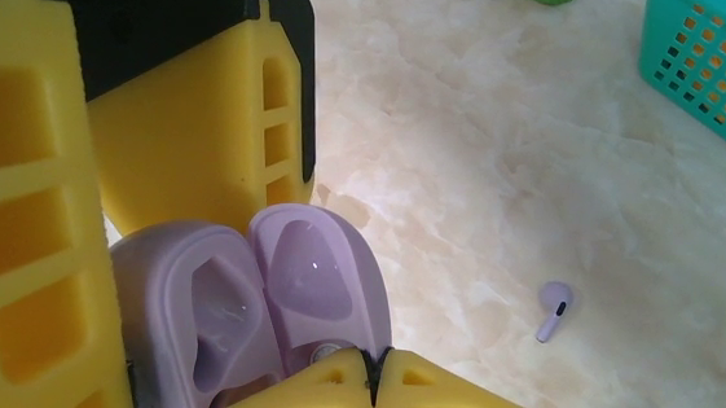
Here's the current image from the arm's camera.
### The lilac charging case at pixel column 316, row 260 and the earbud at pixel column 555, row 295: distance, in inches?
I'd say 8.7 inches.

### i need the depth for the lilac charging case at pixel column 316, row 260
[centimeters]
Maybe 8.9 centimeters.

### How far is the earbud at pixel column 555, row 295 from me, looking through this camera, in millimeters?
276 millimeters or so.

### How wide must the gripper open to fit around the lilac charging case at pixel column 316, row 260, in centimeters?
I'd estimate 2.1 centimeters.

